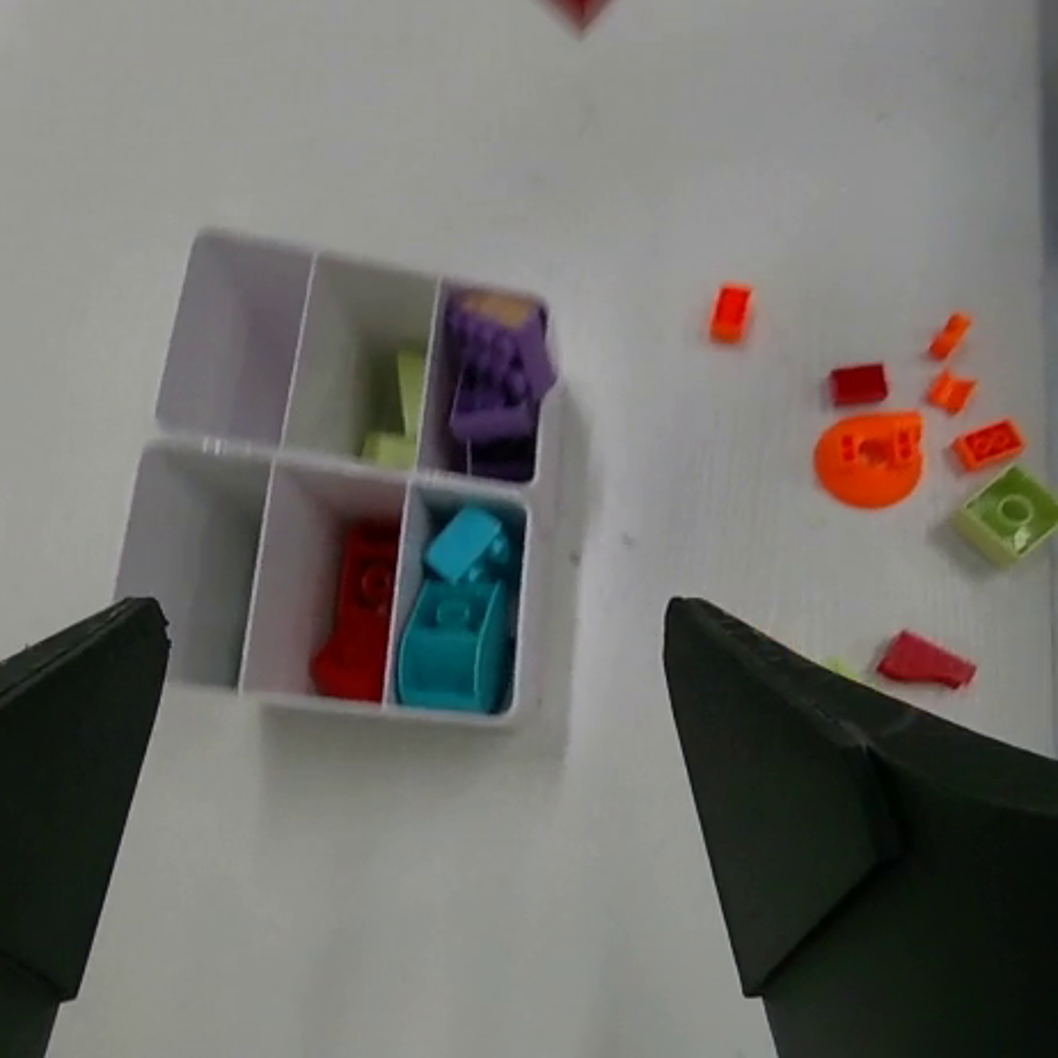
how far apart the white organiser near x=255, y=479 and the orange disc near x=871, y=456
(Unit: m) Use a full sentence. The vector from the white organiser near x=255, y=479 to the orange disc near x=871, y=456 has a length of 0.282 meters.
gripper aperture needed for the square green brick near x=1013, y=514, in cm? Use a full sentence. The physical width of the square green brick near x=1013, y=514 comes out to 3.7 centimeters.
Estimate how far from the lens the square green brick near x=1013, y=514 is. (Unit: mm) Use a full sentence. From where the picture was taken, the square green brick near x=1013, y=514 is about 385 millimeters away.
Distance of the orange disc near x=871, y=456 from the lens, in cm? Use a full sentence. The estimated depth of the orange disc near x=871, y=456 from the camera is 41.7 centimeters.
